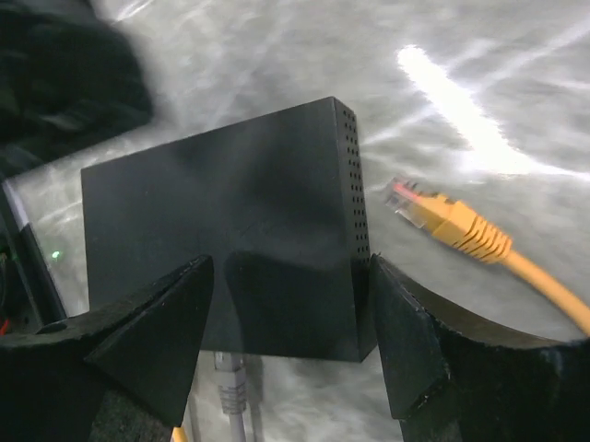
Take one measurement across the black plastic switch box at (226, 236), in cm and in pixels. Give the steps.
Real span ≈ 9.9 cm
Edge pixels: (219, 129), (234, 351)
Span in pixels = sqrt((234 - 219)^2 + (351 - 129)^2) = 223 px
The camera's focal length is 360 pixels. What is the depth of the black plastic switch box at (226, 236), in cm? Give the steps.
Depth = focal length * real span / span in pixels = 360 * 9.9 / 223 = 16.0 cm
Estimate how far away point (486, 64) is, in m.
0.134
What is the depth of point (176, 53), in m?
0.208
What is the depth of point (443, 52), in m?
0.141
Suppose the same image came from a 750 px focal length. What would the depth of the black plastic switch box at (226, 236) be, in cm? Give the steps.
Depth = focal length * real span / span in pixels = 750 * 9.9 / 223 = 33.3 cm
